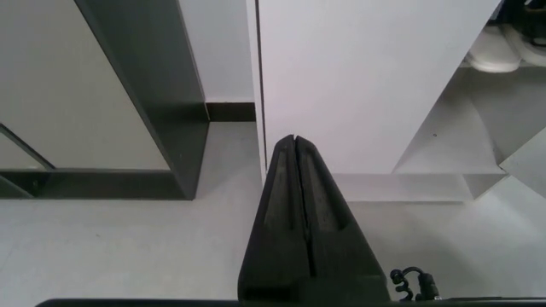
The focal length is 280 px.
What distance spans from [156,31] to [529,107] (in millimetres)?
625

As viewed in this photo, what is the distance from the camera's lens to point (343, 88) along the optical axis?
0.36 meters

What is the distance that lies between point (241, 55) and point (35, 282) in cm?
63.1

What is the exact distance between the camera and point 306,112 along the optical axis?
40.3 centimetres

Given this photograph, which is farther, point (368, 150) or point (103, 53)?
point (368, 150)

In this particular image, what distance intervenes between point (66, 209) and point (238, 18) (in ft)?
1.89

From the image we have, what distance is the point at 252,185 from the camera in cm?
66.9

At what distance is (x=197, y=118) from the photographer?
2.206 ft

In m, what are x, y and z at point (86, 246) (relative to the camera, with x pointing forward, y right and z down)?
(0.594, -0.397, 0.188)

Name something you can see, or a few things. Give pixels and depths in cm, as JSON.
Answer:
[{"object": "pale floor", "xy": [128, 247], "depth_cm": 59.0}, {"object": "slippers", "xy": [494, 51], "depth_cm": 37.5}]

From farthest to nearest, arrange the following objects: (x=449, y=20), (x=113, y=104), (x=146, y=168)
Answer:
(x=146, y=168) → (x=113, y=104) → (x=449, y=20)

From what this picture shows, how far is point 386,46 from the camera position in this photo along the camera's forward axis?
12.27 inches

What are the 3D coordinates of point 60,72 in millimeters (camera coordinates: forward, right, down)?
(352, -270, -110)

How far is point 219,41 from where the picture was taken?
0.60 metres

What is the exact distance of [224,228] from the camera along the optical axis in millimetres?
611

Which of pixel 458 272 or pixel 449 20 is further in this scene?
pixel 458 272

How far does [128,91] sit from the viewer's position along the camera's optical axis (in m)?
0.38

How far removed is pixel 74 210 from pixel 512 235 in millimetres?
968
